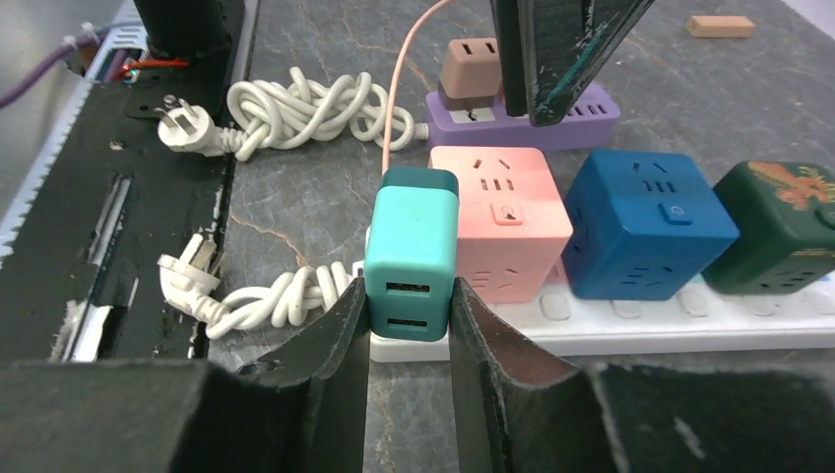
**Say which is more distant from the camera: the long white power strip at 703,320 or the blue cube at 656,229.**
That's the long white power strip.

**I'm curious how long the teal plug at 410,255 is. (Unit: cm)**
It measures roughly 5.6 centimetres.

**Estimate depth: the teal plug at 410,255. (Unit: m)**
Roughly 0.117 metres from the viewpoint.

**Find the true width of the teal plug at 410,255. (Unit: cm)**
Approximately 2.4 centimetres.

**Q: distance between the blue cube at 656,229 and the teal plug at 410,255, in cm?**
That's roughly 13.5 centimetres.

